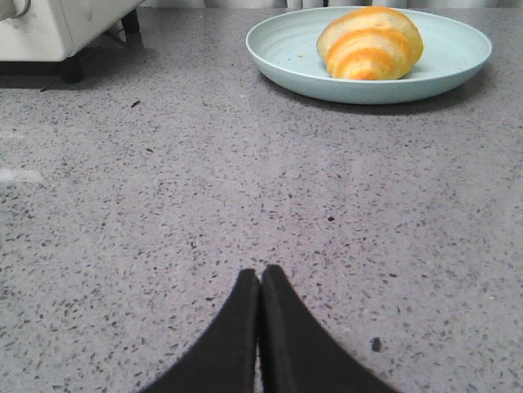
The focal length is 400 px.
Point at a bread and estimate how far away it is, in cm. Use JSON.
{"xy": [373, 42], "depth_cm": 30.1}
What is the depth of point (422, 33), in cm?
39.7
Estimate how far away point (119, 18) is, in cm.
39.8
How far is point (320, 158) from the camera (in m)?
0.250
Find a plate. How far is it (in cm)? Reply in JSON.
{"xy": [280, 42], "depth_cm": 40.0}
